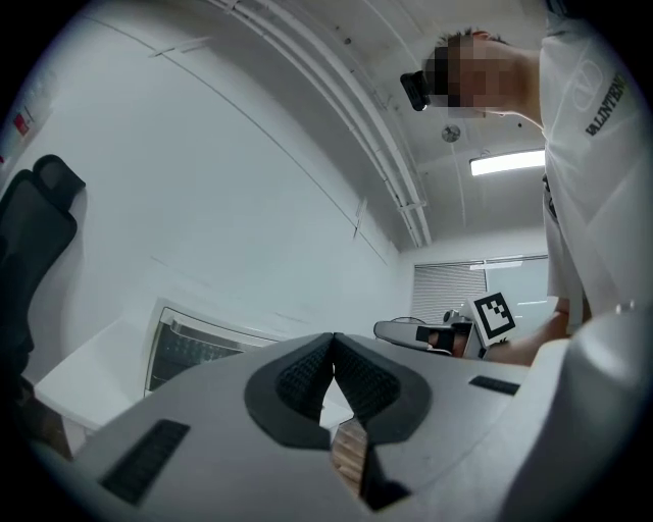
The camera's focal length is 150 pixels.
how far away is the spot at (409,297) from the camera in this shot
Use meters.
2.19 metres.
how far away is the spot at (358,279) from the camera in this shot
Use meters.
1.63 metres.
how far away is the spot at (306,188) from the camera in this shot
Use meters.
1.20 metres.
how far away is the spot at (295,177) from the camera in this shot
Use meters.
1.12 metres.
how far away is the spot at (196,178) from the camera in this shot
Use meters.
0.62 metres.
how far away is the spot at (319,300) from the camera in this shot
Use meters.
1.21 metres.
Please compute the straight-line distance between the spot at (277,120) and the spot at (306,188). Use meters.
0.67 metres.
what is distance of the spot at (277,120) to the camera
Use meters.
1.01 metres.
